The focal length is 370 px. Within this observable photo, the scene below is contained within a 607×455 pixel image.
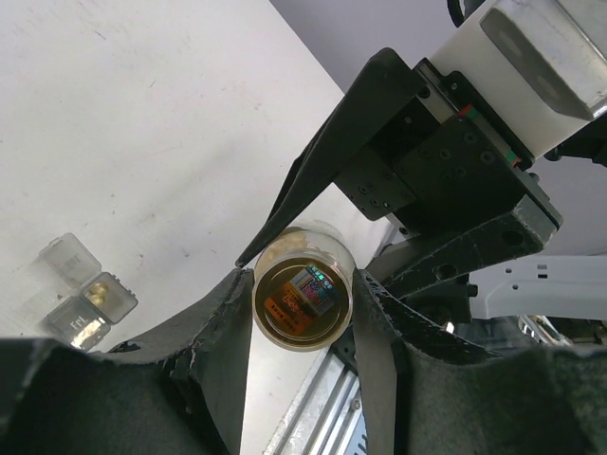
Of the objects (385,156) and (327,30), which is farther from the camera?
(327,30)

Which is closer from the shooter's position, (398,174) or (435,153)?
(435,153)

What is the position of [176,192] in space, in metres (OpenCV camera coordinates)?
(-0.132, -0.040, 0.385)

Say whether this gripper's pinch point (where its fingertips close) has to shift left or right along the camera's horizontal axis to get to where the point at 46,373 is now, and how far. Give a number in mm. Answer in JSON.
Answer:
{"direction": "left", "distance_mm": 23}

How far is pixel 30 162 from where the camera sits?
31.4cm

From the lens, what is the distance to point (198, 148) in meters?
0.417

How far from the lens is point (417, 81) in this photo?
0.138 meters

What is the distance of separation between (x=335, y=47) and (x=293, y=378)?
0.521 metres

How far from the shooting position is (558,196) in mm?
596

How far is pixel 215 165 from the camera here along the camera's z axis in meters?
0.423

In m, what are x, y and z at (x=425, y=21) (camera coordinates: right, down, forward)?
(0.178, -0.308, 0.540)

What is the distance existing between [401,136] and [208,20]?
425 millimetres

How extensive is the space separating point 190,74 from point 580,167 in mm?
572

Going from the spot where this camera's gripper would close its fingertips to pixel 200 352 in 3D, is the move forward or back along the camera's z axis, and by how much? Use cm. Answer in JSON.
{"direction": "back", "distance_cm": 8.1}

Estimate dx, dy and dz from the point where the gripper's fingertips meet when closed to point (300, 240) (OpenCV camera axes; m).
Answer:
(-0.002, -0.014, 0.013)

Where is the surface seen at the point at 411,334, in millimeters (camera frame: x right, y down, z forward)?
(24, 23, 81)

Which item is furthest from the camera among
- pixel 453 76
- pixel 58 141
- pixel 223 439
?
pixel 58 141

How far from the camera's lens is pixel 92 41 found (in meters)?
0.381

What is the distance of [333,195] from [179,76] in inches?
9.65

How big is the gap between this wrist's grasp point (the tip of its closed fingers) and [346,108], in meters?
0.070

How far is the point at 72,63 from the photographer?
362 mm

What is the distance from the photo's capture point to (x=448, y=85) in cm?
14.9

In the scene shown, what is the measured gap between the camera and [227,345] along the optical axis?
73 millimetres

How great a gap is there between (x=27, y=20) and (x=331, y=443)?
20.65 inches

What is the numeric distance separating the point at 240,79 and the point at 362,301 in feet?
1.486

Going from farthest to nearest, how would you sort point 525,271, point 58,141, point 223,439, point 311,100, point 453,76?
point 311,100
point 525,271
point 58,141
point 453,76
point 223,439

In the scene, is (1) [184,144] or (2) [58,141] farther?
(1) [184,144]
